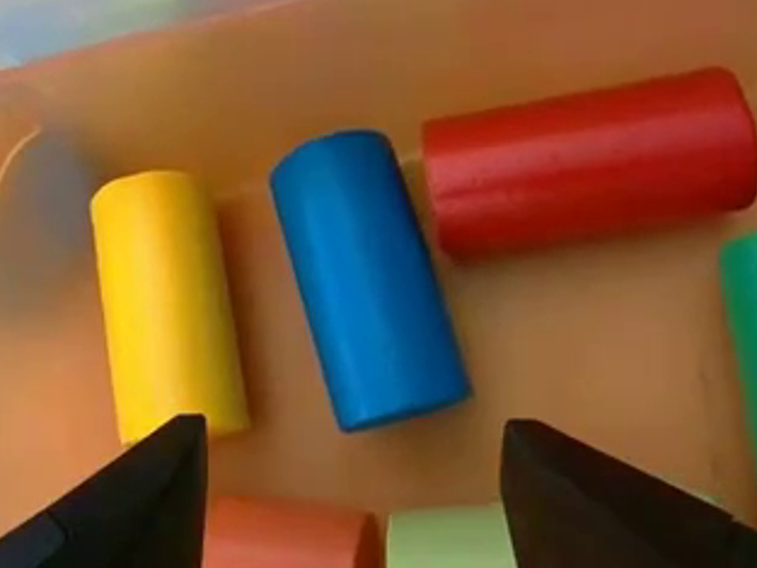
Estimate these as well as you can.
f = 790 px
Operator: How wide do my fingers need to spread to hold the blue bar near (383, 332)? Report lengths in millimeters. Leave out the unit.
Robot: 27
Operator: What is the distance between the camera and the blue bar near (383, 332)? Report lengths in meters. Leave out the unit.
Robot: 0.157
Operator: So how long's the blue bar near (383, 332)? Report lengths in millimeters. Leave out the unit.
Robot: 61
